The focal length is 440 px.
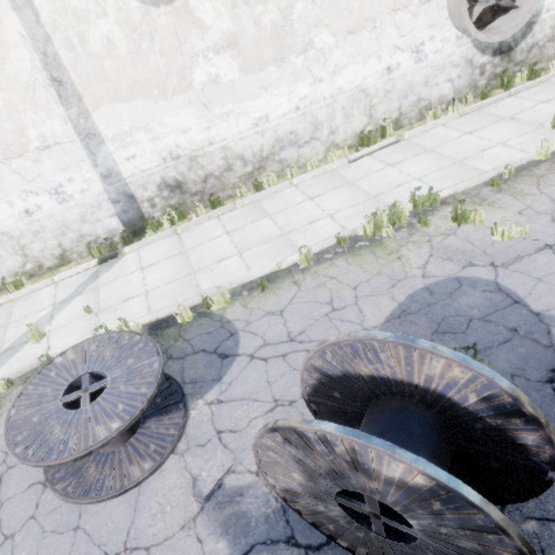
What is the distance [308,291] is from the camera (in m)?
7.23

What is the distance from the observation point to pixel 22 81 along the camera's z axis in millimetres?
8552

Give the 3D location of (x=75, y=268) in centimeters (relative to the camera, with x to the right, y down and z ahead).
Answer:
(-464, -17, 991)

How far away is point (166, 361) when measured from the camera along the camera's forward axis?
6.71m

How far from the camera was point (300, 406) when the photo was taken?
5388mm

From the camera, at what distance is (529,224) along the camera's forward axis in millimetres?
7167

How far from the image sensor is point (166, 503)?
474cm

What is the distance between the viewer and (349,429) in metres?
2.58

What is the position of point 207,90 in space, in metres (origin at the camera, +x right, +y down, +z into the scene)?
(-1.55, -4.01, 9.76)

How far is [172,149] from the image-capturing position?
10084mm

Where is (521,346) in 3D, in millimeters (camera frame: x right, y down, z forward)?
(2919, 849, 5321)

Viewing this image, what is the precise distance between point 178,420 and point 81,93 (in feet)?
23.1

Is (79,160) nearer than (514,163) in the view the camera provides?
No

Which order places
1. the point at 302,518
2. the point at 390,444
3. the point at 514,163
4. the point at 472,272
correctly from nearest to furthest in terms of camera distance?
the point at 390,444
the point at 302,518
the point at 472,272
the point at 514,163

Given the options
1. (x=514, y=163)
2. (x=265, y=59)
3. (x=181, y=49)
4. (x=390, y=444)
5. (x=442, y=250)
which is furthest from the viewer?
(x=265, y=59)

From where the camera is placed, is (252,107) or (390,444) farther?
(252,107)

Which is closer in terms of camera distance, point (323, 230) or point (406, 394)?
point (406, 394)

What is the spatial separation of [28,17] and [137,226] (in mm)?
4432

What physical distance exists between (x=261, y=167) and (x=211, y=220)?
191 cm

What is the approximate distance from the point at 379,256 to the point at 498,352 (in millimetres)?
2692

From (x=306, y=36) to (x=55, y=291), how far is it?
7.86m

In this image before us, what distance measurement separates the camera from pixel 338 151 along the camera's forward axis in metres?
11.0

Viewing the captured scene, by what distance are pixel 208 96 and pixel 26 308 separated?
6084mm
